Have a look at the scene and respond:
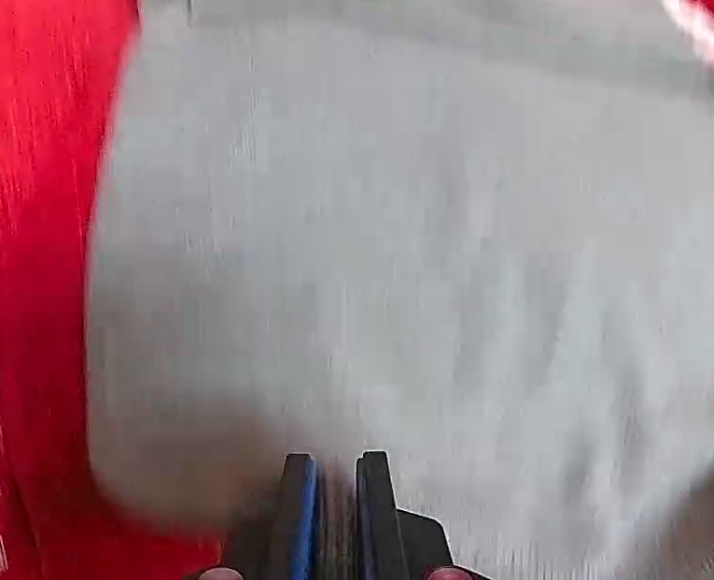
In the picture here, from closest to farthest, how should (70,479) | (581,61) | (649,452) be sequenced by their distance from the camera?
(70,479) < (649,452) < (581,61)

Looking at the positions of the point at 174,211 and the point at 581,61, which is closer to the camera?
the point at 174,211

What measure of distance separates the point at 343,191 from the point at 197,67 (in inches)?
4.01

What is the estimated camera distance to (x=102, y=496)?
6.93 inches

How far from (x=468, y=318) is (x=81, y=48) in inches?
9.65

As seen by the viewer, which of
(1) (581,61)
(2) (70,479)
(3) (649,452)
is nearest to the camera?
(2) (70,479)

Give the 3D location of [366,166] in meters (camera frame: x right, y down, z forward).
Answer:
(0.004, -0.053, 0.245)

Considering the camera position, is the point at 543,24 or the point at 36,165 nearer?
the point at 36,165

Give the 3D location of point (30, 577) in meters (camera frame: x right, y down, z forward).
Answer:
(-0.111, 0.097, 0.156)

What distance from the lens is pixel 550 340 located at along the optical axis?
8.75 inches

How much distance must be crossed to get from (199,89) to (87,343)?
131 mm

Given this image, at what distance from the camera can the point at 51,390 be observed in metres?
0.186

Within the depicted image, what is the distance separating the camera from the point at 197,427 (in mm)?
189

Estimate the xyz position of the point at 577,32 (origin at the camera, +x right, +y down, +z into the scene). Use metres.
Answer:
(0.160, -0.189, 0.368)

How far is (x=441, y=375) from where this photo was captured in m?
0.205

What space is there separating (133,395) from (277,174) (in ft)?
0.353

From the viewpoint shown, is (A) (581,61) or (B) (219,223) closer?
(B) (219,223)

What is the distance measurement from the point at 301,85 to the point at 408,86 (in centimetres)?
5.3

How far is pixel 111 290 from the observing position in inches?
8.13

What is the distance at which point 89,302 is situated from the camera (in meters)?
0.204

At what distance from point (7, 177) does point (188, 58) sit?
10.6 cm

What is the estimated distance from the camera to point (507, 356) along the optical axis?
0.705 feet

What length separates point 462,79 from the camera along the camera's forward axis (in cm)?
28.8
